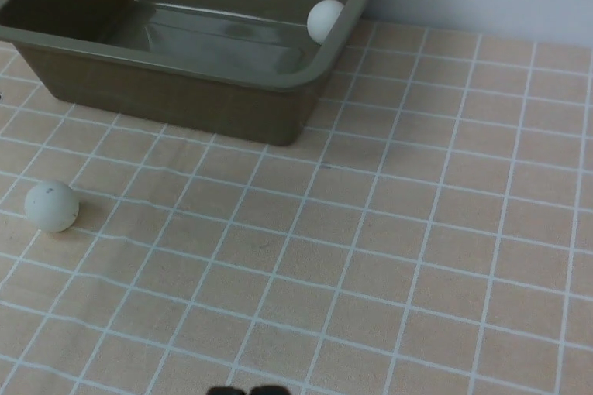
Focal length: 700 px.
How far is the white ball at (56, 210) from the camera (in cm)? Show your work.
Physical span ≈ 4.2 cm
Edges: (33, 187), (71, 225)
Span in the image = sqrt((71 - 33)^2 + (225 - 187)^2) = 54 px
Depth = focal length * physical span / span in the image = 700 * 4.2 / 54 = 54.4 cm
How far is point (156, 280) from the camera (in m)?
0.511
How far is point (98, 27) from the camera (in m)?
0.718
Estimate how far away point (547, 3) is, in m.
0.610
